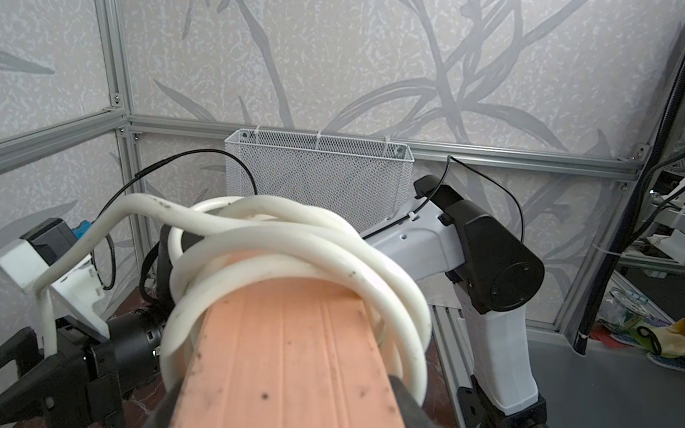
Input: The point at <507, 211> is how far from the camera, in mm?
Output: 769 mm
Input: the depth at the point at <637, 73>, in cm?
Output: 66.2 cm
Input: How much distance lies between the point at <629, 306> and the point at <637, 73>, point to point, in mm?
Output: 475 mm
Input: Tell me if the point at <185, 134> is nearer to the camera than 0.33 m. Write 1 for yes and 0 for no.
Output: 0
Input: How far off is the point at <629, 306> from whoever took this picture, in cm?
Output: 85.6 cm
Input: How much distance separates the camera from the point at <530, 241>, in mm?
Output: 796 mm
